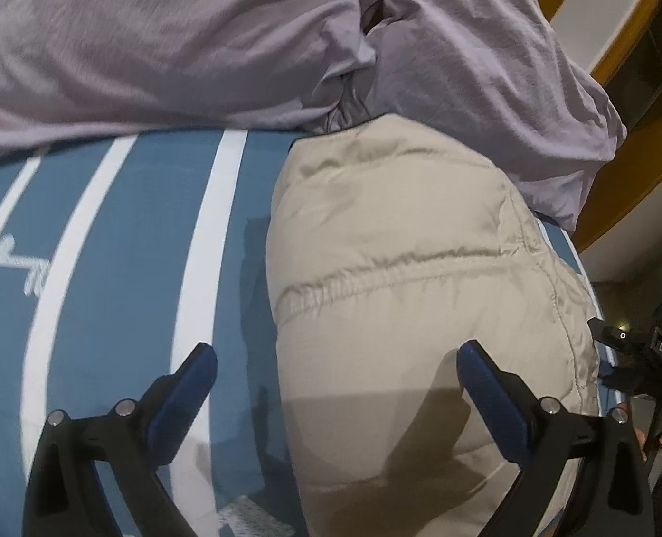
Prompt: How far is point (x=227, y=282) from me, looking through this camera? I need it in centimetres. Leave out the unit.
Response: 21.5

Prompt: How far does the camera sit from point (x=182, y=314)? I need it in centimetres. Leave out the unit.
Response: 19.0

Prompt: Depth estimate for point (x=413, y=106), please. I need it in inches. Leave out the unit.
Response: 12.0

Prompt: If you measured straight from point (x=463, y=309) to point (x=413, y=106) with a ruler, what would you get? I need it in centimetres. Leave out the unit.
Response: 28.6

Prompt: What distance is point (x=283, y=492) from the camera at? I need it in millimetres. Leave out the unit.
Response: 149

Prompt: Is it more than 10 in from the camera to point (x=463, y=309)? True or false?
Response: False.

